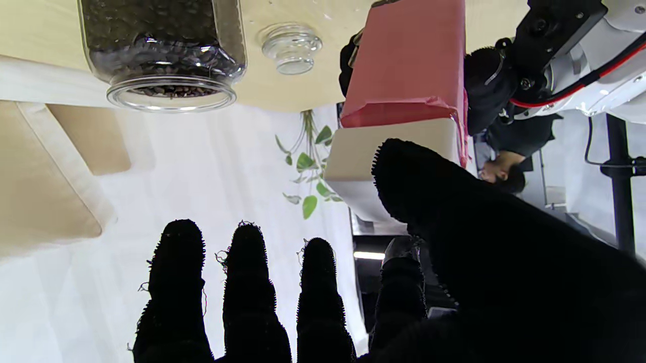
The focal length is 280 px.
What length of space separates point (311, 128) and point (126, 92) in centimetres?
91.9

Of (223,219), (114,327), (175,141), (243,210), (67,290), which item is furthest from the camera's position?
(243,210)

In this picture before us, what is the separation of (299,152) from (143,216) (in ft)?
2.113

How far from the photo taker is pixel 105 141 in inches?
18.39

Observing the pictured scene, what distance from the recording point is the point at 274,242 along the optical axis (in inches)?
32.33

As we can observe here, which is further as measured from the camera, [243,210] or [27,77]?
[243,210]

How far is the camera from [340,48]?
49.7 cm

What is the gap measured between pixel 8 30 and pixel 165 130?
0.875 ft

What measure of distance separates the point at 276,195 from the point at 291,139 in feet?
0.832

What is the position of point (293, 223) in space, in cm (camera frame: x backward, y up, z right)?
(-94.4, -14.3, -8.4)

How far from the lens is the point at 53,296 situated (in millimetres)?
368

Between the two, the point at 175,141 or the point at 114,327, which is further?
the point at 175,141

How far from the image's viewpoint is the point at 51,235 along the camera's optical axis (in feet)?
1.244

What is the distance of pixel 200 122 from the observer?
0.657 meters

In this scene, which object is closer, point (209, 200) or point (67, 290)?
point (67, 290)

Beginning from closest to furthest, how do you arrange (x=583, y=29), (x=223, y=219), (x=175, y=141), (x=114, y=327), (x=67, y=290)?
(x=583, y=29)
(x=67, y=290)
(x=114, y=327)
(x=175, y=141)
(x=223, y=219)

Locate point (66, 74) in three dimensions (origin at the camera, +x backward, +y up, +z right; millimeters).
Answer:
(-434, 170, -402)

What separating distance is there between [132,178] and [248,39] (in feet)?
1.045

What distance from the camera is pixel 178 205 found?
56.2 centimetres

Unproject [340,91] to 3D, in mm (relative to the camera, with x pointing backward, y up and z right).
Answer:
(-789, 258, 64)

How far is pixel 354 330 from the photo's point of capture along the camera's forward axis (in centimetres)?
120.4

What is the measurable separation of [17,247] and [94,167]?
0.147 meters

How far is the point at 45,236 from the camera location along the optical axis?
37.3 centimetres
